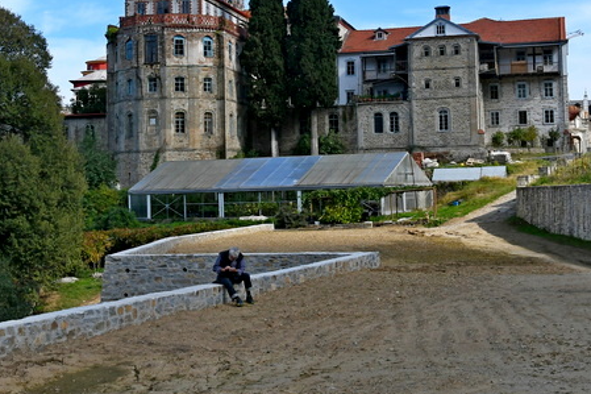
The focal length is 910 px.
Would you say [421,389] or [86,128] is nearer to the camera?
[421,389]

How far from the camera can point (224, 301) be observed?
15849mm

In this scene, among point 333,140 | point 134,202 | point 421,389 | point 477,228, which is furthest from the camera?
point 333,140

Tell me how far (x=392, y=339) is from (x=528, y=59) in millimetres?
61087

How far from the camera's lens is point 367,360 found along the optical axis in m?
9.89

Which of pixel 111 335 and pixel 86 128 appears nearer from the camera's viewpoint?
pixel 111 335

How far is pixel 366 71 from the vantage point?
7175 cm

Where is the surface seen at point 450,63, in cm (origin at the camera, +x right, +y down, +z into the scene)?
(1143, -982, 6707)

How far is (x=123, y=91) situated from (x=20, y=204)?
46.6 meters

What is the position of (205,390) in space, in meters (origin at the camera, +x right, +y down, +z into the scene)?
(-0.87, 1.85, 8.91)

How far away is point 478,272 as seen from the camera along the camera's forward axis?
20869 mm

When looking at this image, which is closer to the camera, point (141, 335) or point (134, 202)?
point (141, 335)

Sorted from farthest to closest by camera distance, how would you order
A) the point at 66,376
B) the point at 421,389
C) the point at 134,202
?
1. the point at 134,202
2. the point at 66,376
3. the point at 421,389

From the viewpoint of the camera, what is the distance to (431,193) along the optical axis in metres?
48.3

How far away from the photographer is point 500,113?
69565 mm

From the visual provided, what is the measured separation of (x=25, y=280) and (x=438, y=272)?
985 cm

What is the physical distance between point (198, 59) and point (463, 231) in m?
35.0

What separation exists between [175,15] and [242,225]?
2699 centimetres

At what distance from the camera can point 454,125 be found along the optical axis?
67.1 meters

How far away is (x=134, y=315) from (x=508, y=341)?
17.8 ft

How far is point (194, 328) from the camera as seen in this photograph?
13.0 m

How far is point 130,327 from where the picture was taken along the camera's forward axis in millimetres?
12881

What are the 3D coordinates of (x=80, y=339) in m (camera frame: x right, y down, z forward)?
(-2.78, 1.83, 11.89)
